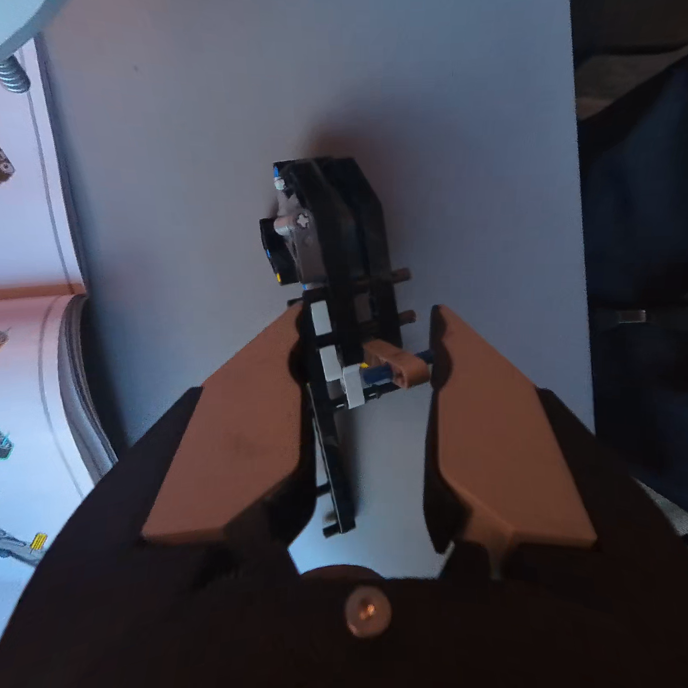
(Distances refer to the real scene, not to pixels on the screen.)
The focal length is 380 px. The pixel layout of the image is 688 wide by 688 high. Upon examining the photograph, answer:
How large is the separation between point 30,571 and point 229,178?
0.186 meters

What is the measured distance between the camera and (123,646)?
0.162 ft

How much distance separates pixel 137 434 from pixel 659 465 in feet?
0.962

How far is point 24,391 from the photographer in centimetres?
13.8

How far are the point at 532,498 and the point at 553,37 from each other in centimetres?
24.7

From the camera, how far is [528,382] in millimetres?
91

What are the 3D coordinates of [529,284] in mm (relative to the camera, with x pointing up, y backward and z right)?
(33, -207, 105)

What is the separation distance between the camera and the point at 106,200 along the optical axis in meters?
0.169

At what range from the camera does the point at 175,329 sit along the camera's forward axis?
0.582ft

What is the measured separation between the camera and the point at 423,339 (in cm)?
19.8

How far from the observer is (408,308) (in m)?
0.196

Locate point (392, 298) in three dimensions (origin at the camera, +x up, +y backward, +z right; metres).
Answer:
(0.017, -0.138, 0.019)

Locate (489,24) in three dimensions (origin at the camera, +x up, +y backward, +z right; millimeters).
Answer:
(165, -192, 76)

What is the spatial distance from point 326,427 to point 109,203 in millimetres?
131

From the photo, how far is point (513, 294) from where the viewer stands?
8.09 inches

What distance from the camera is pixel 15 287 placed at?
0.162m
